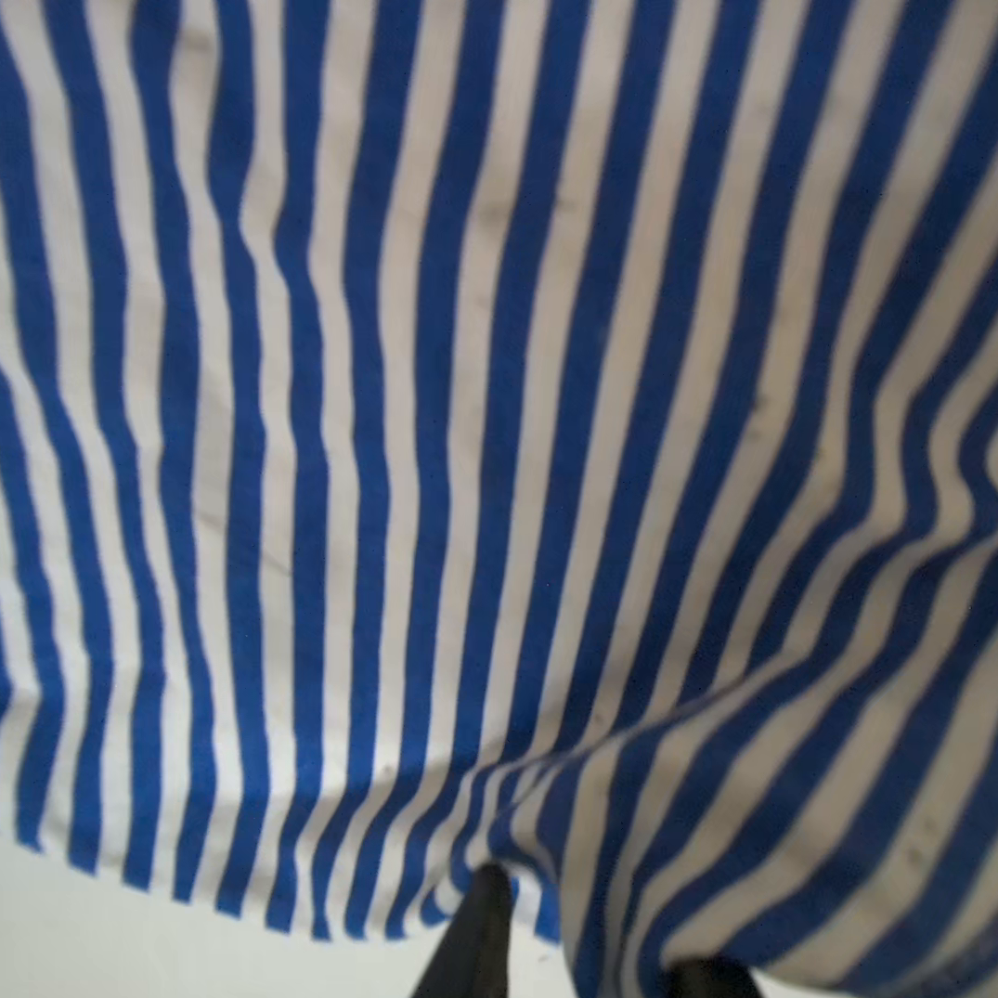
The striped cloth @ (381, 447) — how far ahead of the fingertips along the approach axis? 2.5 cm.
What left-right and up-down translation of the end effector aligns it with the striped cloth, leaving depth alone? Left by 2.8 cm, then up by 5.8 cm.
